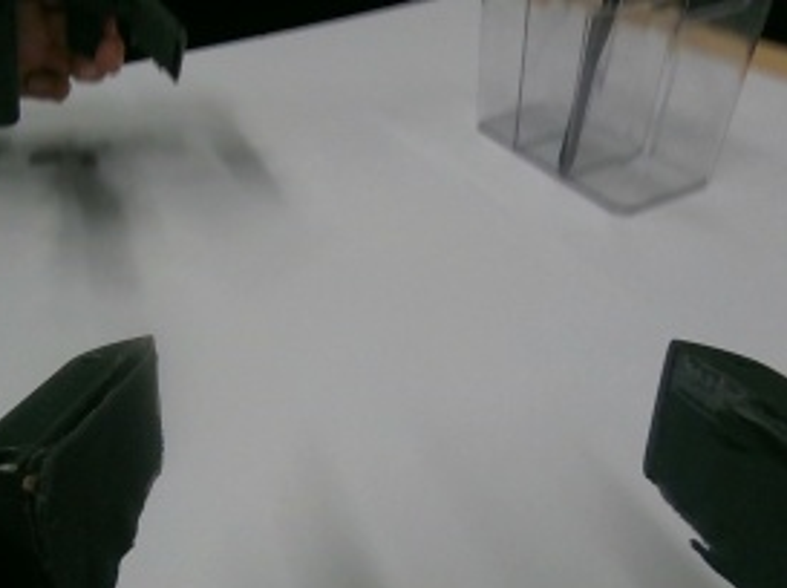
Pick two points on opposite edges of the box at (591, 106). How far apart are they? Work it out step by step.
True size: about 13.1 cm
Opposite edges: (479, 106), (736, 106)
Size in pixels = 736 - 479 = 257 px
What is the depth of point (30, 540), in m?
0.064
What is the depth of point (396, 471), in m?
0.202
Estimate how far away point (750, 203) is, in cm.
29.6
